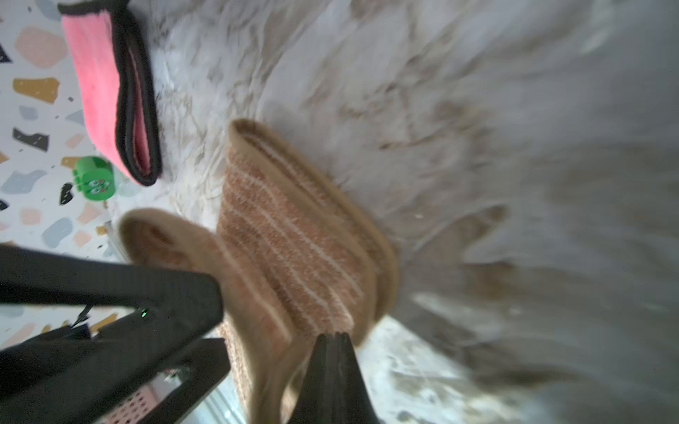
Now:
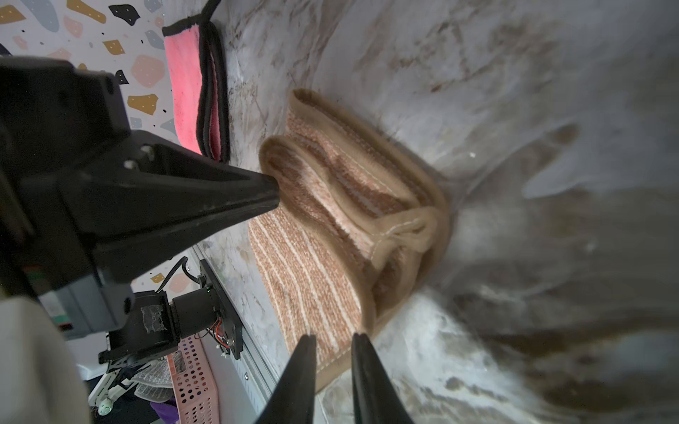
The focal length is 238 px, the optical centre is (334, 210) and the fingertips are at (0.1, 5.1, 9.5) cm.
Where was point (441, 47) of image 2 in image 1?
[389, 108]
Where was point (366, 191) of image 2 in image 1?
[318, 240]
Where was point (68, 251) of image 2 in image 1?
out of view
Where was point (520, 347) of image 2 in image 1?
[459, 388]
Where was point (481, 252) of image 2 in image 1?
[427, 304]
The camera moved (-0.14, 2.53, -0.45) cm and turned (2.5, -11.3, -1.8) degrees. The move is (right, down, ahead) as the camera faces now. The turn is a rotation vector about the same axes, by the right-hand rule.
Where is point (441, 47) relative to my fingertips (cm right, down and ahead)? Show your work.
In image 1: (389, 108)
Lens distortion: small
Without the rotation = (389, 108) rotated by (-2.5, 11.3, 1.8) degrees = (443, 116)
Shift in y = 116 - 47 = 69 px
Pixels from centre = 116 - 210 = -94 px
Depth = (focal length · move down - pixels from centre · move ahead) / shift = (238 · 2.53 - (-94) · (-0.45)) / 69 = (602.14 - 42.3) / 69 = 559.84 / 69 = 8.1 cm
Right of the camera ≈ 3.7 cm
Down from the camera ≈ -5.2 cm
Offset = (right, down, depth) - fingertips = (3.7, -5.2, 8.1) - (0.1, 5.1, 9.5) = (3.6, -10.3, -1.4) cm
If I closed now, would that point be between the fingertips? no
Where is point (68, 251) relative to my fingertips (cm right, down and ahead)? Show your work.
In image 1: out of view, so can't triangulate
Estimated depth ≈ 8.3 cm
Right of the camera ≈ -9.4 cm
Down from the camera ≈ 1.3 cm
Offset = (right, down, depth) - fingertips = (-9.4, 1.3, 8.3) - (0.1, 5.1, 9.5) = (-9.5, -3.8, -1.2) cm
If I closed now, would that point be between the fingertips? no
